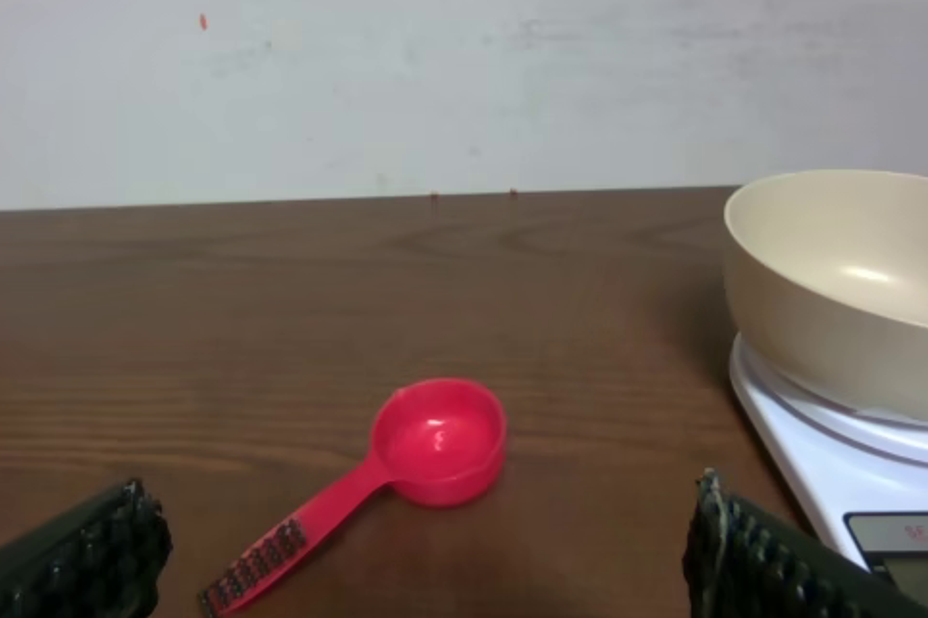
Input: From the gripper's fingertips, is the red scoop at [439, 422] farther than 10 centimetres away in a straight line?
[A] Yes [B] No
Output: A
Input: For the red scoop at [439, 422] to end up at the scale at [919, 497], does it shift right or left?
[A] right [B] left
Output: A
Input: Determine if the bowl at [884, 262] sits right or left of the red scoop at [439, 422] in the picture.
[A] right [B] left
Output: A
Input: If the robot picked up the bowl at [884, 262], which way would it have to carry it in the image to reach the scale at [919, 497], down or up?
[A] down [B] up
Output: A
